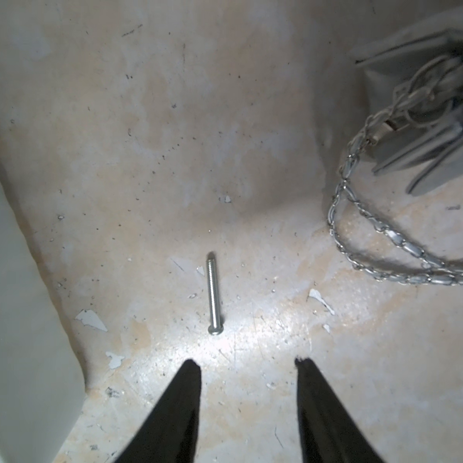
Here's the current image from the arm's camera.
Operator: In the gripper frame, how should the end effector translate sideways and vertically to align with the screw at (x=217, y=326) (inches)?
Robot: left 0.4 in; down 1.3 in
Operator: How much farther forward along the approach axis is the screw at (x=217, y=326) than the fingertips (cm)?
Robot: roughly 5.4 cm
